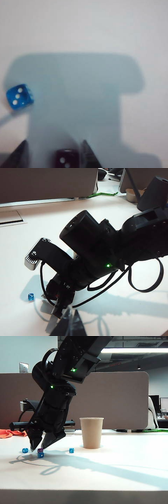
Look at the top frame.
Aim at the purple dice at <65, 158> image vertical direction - Down
